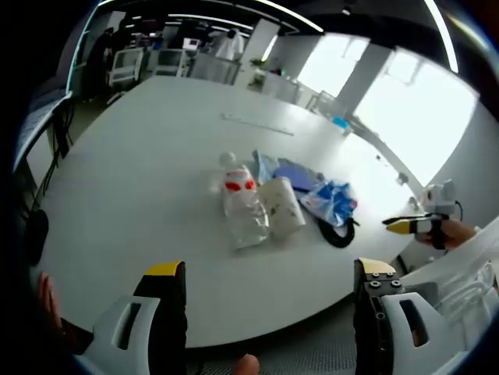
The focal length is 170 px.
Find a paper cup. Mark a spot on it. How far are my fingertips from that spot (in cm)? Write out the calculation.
Where the fingertips would meet: at (261, 255), depth ≈ 12.4 cm
Paper cup: at (276, 193), depth ≈ 25.0 cm
Ahead = object depth - fingertip depth = 25.0 - 12.4 = 12.6 cm
Right of the fingertips ≈ 2.0 cm
Down from the fingertips ≈ -4.8 cm
Total distance = √(ahead² + right² + down²) = √(12.6² + 2.0² + (-4.8)²) = 13.6 cm
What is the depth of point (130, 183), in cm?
21.5
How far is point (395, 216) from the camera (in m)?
0.560
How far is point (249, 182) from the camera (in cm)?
25.0
